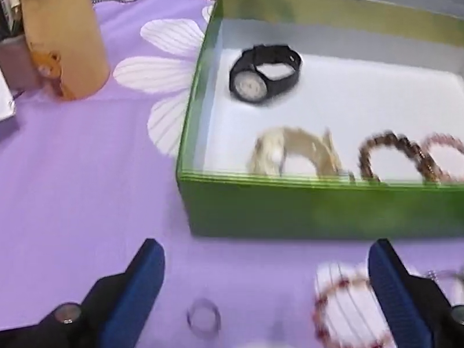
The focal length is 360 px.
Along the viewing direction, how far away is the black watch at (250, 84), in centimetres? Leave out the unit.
29.2
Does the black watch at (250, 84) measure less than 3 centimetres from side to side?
No
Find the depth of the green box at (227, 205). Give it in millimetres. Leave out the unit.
190
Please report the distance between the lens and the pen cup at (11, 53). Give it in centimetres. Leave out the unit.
26.1
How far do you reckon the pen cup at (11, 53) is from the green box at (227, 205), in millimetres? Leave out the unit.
256
